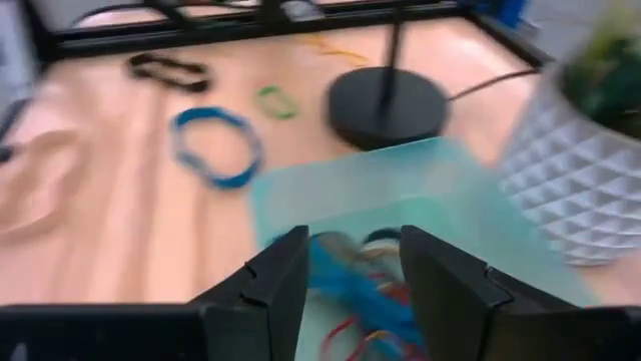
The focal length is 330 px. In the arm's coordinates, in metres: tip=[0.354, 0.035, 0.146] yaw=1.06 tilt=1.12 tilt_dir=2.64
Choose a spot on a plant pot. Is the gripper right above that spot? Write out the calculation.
Plant pot: at (571, 161)
Going straight down, the gripper lands: below the image
Gap right in the image ≈ 0.155 m
Gap up in the image ≈ 0.100 m
Image right, in the arm's axes = (cos(yaw), sin(yaw)) = (cos(1.06), sin(1.06)) = (0.489, 0.872)
Image up, in the arm's axes = (-sin(yaw), cos(yaw)) = (-0.872, 0.489)
Move = gap right × image right + gap up × image up = 0.155 × (0.489, 0.872) + 0.100 × (-0.872, 0.489) = (-0.011, 0.184) m
Target = tip + move = (0.354, 0.035) + (-0.011, 0.184) = (0.343, 0.219) m
Distance to move = √((-0.011)² + 0.184²) = 0.184 m
Lined up (within 0.02 m)? 0.184 ≥ 0.02, so no
